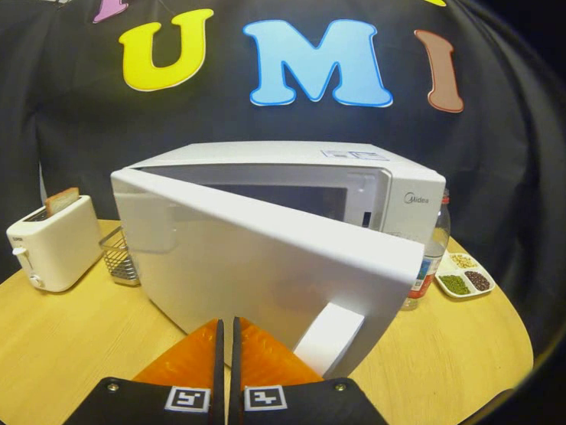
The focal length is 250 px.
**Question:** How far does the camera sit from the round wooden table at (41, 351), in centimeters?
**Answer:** 18.6

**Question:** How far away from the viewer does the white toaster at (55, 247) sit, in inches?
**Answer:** 12.4

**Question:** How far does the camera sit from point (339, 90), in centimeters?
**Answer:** 54.1

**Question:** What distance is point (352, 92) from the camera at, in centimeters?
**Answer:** 53.9

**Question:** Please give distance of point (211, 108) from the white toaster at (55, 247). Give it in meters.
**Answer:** 0.527

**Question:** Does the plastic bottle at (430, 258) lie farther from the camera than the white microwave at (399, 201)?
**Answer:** Yep

